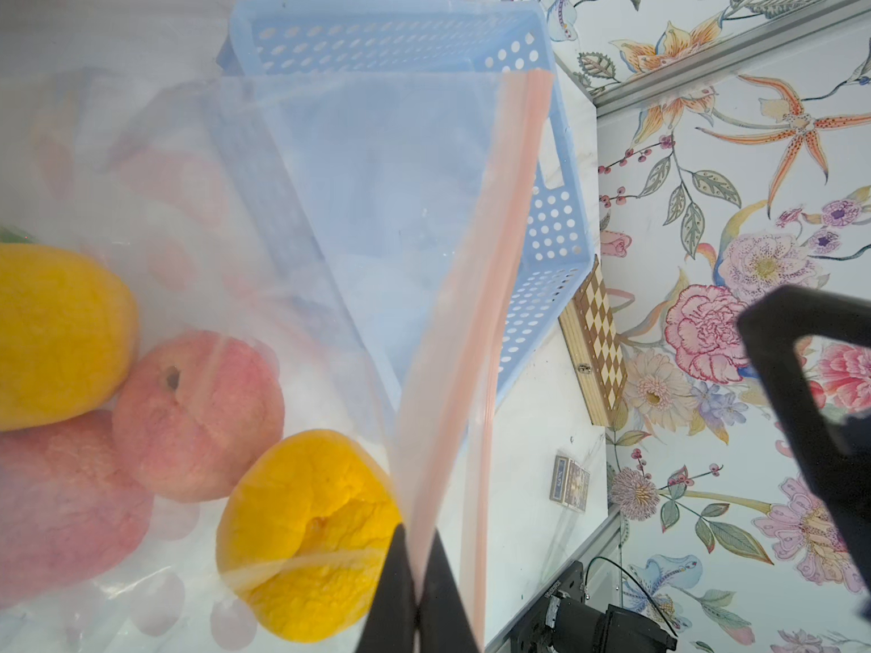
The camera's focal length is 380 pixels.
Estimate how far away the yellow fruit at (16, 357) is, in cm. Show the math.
True span ≈ 5.4 cm
Endpoints: (10, 244), (21, 428)
Span in the image = √((21 − 10)² + (428 − 244)²) = 184 px
Depth = focal length × true span / span in the image = 380 × 5.4 / 184 = 11.2 cm
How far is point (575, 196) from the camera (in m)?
0.409
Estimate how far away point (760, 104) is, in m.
0.602
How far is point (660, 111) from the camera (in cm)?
69.3
